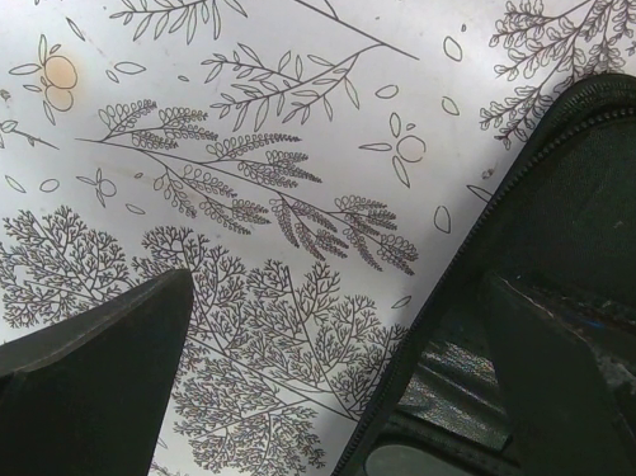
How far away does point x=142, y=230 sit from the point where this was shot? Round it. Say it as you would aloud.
Seventeen centimetres.
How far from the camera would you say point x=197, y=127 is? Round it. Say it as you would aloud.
Fifteen centimetres.
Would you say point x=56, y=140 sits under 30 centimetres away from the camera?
Yes.
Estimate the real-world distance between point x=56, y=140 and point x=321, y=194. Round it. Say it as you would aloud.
Nine centimetres.
